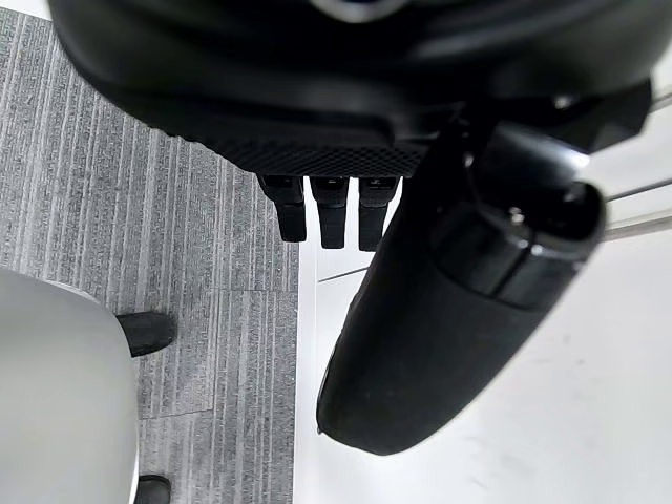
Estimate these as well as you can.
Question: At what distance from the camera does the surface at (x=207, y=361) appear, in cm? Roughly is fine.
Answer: 56 centimeters

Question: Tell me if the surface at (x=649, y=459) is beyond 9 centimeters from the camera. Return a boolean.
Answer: true

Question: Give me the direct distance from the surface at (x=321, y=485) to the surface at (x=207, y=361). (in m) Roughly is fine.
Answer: 0.28 meters

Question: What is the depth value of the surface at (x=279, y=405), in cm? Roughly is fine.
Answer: 61 centimeters

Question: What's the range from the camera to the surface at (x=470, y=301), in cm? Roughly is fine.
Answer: 5 centimeters

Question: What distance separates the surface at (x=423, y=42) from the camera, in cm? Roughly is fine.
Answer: 4 centimeters

